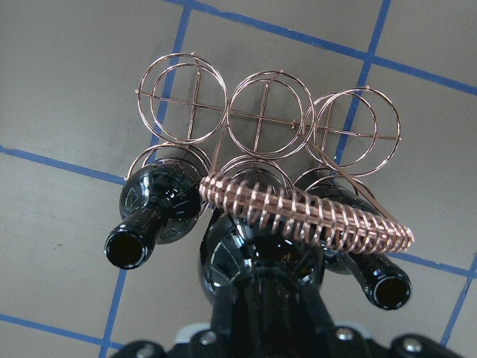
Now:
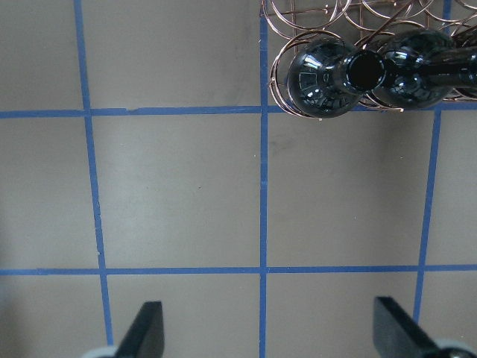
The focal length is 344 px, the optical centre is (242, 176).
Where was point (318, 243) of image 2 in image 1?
[168, 331]
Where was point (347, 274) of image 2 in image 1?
out of view
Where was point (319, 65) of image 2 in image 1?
[144, 193]
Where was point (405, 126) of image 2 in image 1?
hidden
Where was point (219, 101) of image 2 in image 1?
[100, 166]
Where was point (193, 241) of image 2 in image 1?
[39, 296]
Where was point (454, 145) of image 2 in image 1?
hidden
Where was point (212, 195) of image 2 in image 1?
[71, 255]
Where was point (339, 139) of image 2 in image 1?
hidden
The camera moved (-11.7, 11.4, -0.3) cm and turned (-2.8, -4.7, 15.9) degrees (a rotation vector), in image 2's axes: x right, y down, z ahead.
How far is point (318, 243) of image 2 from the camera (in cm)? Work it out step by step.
Match in image 1: (168, 331)
Lens distortion: small
With the camera's turn undone = (168, 331) rotated by (2.8, 4.7, -15.9) degrees = (239, 320)
Disparity in x = 239 - 318 = -79 px
Pixels from centre = 239 - 242 = -3 px
Depth = (focal length * move right - pixels from centre * move ahead) / disparity = (344 * (-11.7) - (-3) * (-0.3)) / (-79) = (-4024.8 - 0.9) / (-79) = -4025.7 / (-79) = 51.0 cm
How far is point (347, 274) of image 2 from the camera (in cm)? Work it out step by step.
Match in image 1: out of view, so can't triangulate
Depth: about 52.2 cm
